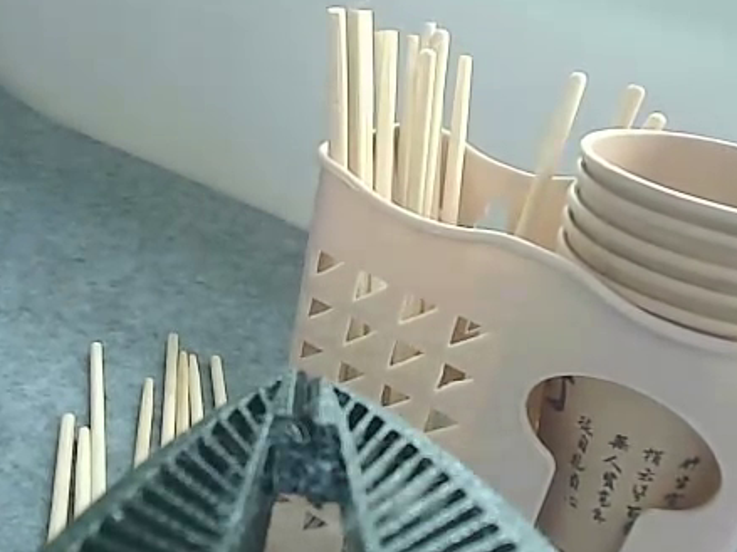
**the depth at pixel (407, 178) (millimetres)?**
246 millimetres

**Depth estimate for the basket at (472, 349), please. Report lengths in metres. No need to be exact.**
0.20 metres

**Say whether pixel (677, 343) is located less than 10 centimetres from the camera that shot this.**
no

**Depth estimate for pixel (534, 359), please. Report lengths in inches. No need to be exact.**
8 inches

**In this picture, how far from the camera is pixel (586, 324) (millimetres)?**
185 millimetres

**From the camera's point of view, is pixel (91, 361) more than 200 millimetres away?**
yes

